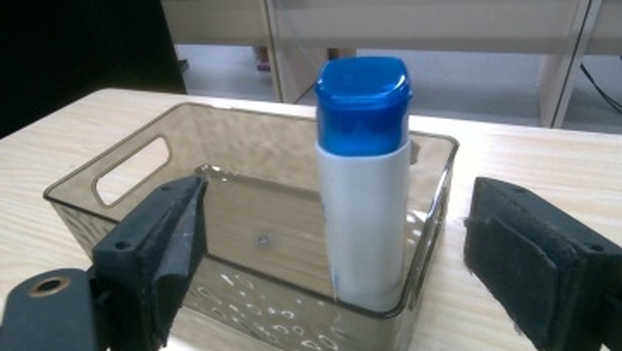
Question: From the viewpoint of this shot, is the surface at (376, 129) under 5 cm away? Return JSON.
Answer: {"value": false}

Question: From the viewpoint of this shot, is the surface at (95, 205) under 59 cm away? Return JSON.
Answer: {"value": true}

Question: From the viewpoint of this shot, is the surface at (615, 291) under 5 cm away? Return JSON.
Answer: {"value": false}

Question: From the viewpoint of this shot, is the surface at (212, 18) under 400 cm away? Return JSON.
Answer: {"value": true}

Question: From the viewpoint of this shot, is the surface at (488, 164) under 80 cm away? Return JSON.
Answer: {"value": true}

